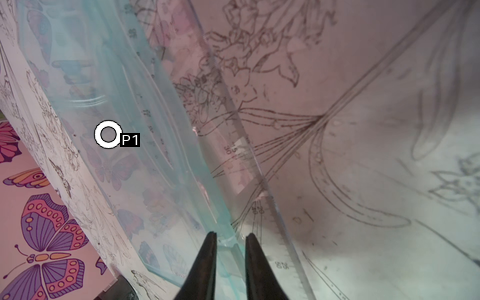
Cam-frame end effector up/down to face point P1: Up.
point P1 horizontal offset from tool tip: Left by 121 millimetres.
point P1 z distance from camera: 166 millimetres.
